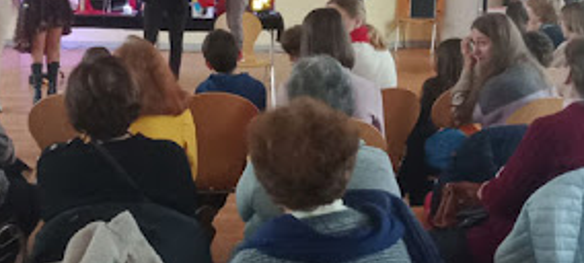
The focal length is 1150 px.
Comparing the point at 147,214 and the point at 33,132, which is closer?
the point at 147,214

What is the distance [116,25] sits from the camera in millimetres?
11527

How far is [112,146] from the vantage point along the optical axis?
3.07m

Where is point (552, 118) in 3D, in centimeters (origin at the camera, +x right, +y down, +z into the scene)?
(75, -4, 338)

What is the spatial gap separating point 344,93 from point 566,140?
0.70m

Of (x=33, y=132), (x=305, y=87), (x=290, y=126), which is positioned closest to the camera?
(x=290, y=126)

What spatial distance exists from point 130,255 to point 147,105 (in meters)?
1.30

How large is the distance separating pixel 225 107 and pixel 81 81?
146cm

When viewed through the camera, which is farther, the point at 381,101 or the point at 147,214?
the point at 381,101

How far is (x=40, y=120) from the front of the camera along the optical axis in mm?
4508

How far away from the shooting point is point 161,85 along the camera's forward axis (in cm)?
399

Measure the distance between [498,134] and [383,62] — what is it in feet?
5.73

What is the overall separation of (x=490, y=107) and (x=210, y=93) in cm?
110

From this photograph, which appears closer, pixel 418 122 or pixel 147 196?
pixel 147 196

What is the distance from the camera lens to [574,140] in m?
3.34

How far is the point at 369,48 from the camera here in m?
5.59

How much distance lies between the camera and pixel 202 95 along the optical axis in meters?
4.60

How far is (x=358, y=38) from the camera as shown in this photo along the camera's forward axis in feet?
19.5

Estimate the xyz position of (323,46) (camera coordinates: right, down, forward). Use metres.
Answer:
(0.13, -0.36, 4.84)

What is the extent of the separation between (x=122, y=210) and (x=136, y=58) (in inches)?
51.6

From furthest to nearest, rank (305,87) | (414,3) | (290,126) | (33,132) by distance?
(414,3), (33,132), (305,87), (290,126)

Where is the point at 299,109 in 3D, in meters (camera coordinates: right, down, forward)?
(0.01, -0.05, 2.43)

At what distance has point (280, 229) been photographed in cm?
226
